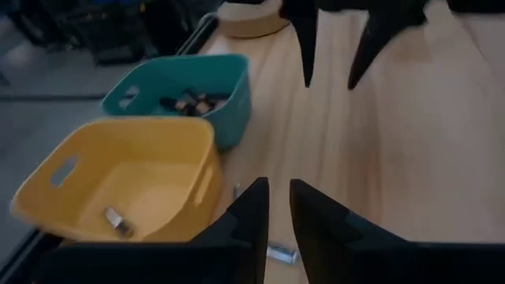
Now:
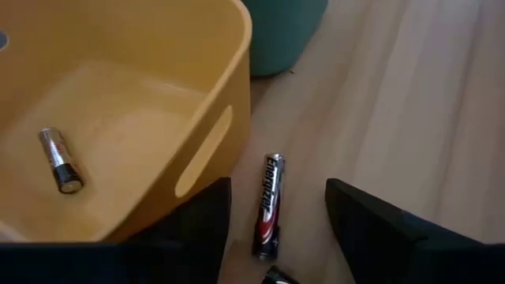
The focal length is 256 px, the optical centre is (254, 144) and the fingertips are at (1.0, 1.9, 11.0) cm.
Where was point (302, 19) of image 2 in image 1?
[237, 118]
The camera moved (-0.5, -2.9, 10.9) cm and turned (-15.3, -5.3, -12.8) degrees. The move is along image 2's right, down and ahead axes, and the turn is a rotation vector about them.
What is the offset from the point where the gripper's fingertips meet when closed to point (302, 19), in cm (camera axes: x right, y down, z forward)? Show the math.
Same point in image 1: (237, 118)
Lens distortion: small
Without the rotation = (237, 118) rotated by (15.3, 5.3, 12.8) degrees = (275, 45)
Disparity in x = 275 - 302 = -27 px
Pixels from centre = 275 - 254 = 21 px
Depth = (focal length * move right - pixels from centre * move ahead) / disparity = (256 * (-0.5) - 21 * 10.9) / (-27) = (-128 - 228.9) / (-27) = -356.9 / (-27) = 13.2 cm
Right of the camera = (x - centre x) * depth / focal length = (302 - 254) * 13.2 / 256 = 2.5 cm
Down from the camera = (y - centre y) * depth / focal length = (19 - 144) * 13.2 / 256 = -6.4 cm
Offset = (right, down, depth) - fingertips = (2.5, -6.4, 13.2) - (1.0, 1.9, 11.0) = (1.5, -8.3, 2.2) cm
If I closed now, would that point be between the fingertips? no
